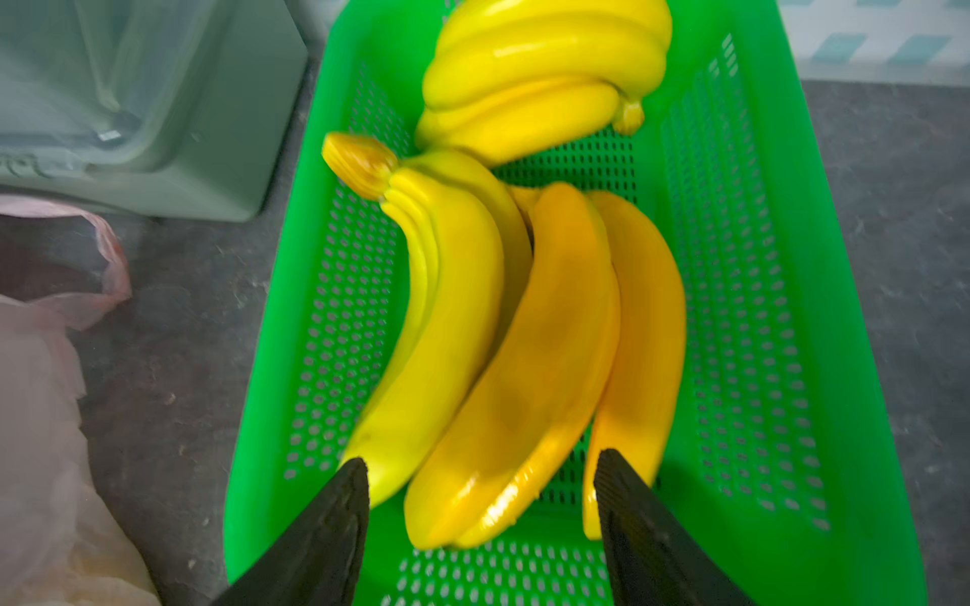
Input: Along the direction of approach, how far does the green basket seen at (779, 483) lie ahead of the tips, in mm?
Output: I'd say 41 mm.
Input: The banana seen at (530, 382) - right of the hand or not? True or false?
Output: true
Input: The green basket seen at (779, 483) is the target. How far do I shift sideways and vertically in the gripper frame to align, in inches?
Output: Shift 5.4 in to the right and 2.1 in down.
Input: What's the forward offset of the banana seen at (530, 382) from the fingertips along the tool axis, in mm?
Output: Approx. 54 mm.
